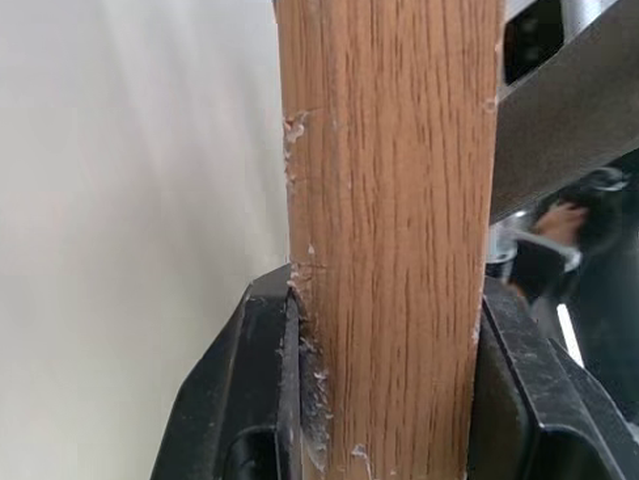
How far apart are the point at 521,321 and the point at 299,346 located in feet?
0.107

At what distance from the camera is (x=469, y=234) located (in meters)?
0.067

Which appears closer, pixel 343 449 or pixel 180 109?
pixel 343 449

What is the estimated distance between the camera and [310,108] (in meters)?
0.068

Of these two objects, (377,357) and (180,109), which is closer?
(377,357)

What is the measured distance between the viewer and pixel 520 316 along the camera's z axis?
0.074 meters

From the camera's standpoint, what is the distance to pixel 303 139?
0.229 feet

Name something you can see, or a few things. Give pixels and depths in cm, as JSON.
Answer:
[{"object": "wood rail", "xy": [389, 243], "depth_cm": 6.7}]

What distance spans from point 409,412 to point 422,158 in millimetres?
36

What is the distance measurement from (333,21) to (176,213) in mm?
175

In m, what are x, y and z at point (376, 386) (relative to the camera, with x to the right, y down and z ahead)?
(0.008, 0.021, 0.073)

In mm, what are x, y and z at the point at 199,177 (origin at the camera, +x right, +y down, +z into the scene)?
(-59, -31, 256)

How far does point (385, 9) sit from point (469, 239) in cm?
3.0

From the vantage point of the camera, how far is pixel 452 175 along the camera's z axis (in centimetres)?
6.5

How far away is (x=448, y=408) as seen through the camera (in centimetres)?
7.3

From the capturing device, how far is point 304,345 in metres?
0.076

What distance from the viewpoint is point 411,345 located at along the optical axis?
2.76 inches
